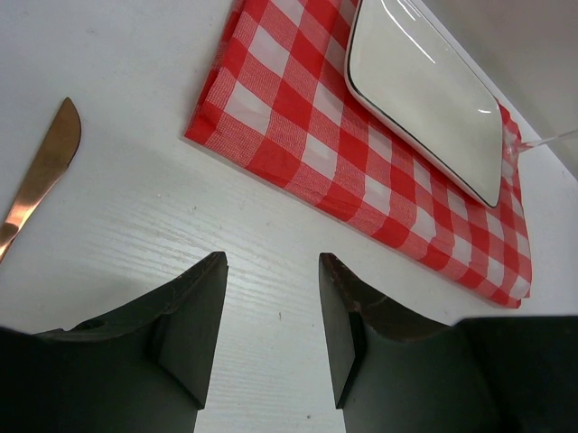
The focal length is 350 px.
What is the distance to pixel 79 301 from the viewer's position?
175 mm

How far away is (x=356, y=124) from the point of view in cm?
30.6

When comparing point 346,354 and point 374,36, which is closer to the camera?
point 346,354

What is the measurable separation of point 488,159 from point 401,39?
0.567 ft

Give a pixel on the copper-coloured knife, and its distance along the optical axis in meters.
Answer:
[50,162], 0.177 meters

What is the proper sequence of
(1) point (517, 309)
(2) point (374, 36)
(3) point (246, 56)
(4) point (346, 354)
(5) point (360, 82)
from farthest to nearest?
(1) point (517, 309) > (2) point (374, 36) > (5) point (360, 82) > (3) point (246, 56) > (4) point (346, 354)

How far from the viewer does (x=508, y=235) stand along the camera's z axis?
0.419 m

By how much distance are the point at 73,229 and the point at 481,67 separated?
0.601m

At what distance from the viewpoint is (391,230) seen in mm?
304

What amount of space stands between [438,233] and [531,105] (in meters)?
0.433

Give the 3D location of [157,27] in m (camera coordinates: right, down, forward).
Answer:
(-0.086, -0.124, 0.224)

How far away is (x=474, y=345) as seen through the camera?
0.035 meters

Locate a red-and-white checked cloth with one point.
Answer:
(298, 135)

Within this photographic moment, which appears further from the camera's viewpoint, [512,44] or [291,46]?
[512,44]

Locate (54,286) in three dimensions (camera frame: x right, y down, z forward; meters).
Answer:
(-0.115, 0.032, 0.170)

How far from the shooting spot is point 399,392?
57 mm

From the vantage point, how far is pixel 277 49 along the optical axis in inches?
10.30

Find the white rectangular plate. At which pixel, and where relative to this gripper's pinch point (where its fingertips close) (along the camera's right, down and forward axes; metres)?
(424, 99), offset (0.151, -0.149, 0.233)

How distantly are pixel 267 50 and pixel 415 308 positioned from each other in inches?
10.15

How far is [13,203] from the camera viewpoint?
16.5cm
